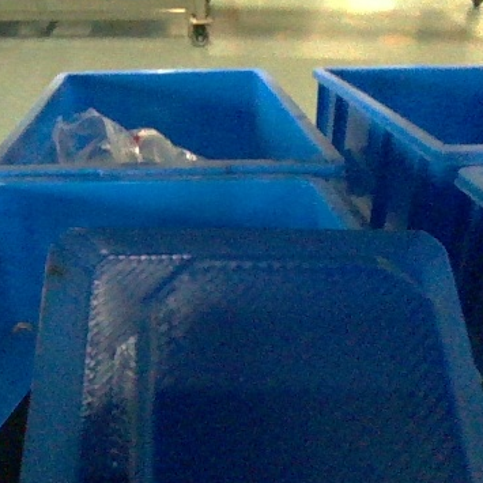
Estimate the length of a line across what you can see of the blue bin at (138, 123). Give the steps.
Actual size ~ 34.5 cm
Edge pixels: (21, 123), (310, 123)
Apparent size = 310 - 21 = 289 px
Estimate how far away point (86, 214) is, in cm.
51.5
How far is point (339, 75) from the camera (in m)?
0.916
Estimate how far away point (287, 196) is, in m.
0.503
